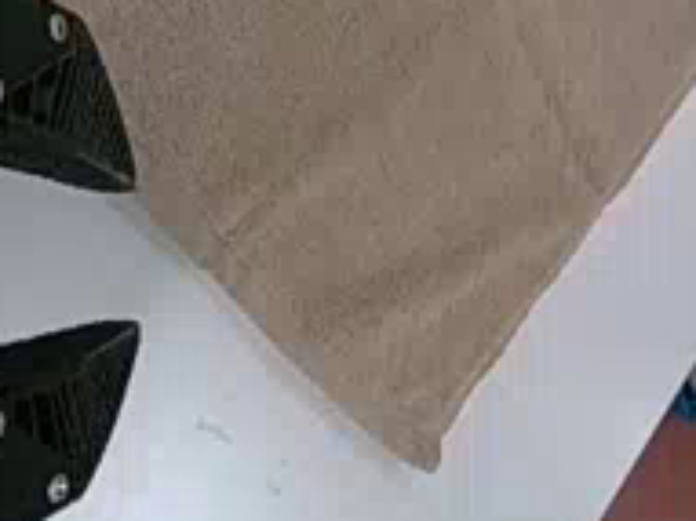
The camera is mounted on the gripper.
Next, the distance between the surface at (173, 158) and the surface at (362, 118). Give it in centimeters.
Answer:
8.8cm
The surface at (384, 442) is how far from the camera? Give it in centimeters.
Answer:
38.5cm
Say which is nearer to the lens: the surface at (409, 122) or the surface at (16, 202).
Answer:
The surface at (16, 202)
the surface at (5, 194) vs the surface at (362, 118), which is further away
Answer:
The surface at (362, 118)
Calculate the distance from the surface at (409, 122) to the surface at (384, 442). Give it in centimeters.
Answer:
15.4cm
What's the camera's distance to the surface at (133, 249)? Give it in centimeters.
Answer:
29.7cm
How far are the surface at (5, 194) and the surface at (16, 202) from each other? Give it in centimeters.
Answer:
0.4cm
